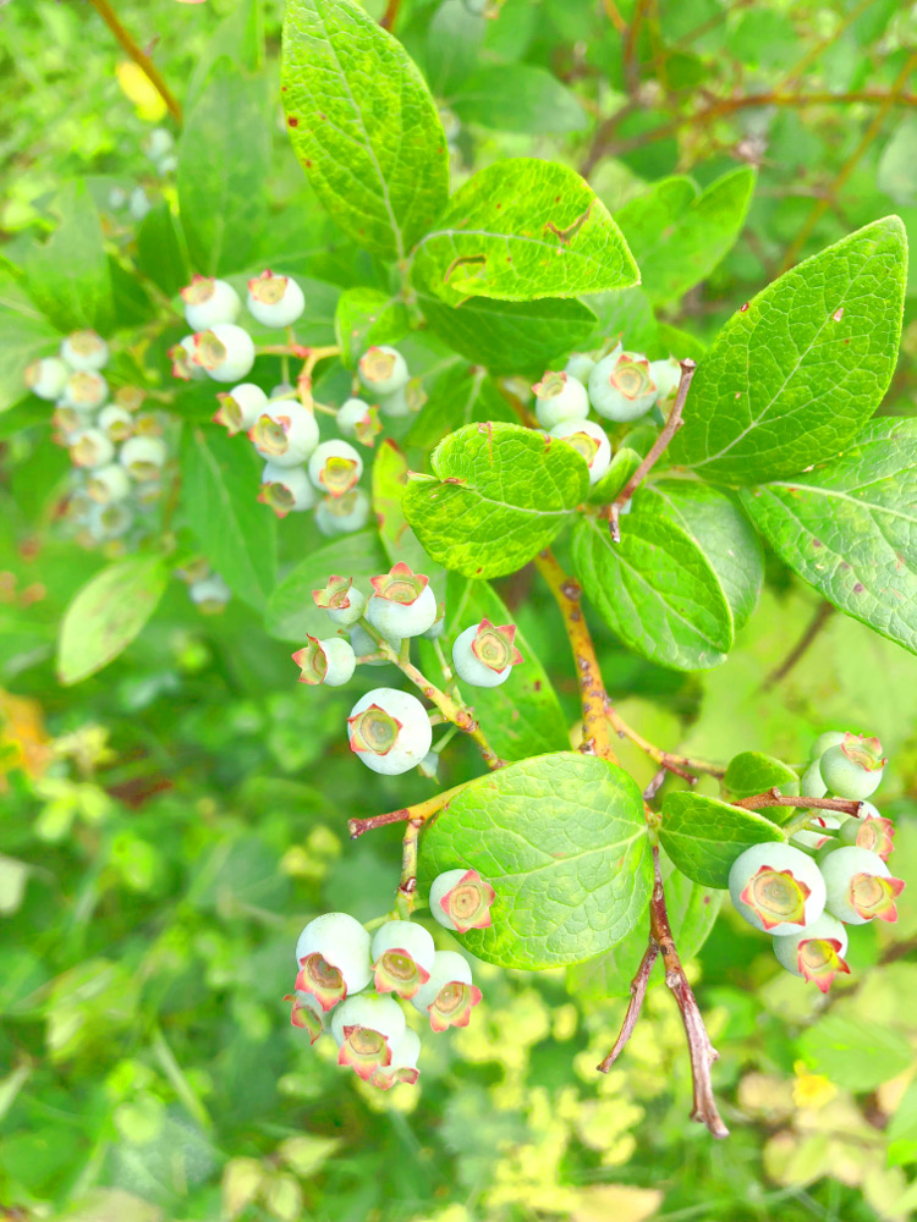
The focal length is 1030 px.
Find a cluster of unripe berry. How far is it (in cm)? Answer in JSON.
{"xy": [824, 865], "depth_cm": 12.4}
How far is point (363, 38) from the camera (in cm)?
13.3
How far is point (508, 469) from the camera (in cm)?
12.4
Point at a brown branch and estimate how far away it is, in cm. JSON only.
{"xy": [580, 656], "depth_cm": 14.7}
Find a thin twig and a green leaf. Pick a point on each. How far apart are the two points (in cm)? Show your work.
Thin twig: at (653, 453), depth ~ 13.0 cm
Green leaf: at (799, 363), depth ~ 12.7 cm
Gap across the image ~ 2.1 cm
Depth gap = 13.0 - 12.7 = 0.3 cm
Total distance = sqrt(gap across the image**2 + depth gap**2) = sqrt(2.1**2 + 0.3**2) = 2.1 cm
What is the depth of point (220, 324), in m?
0.160
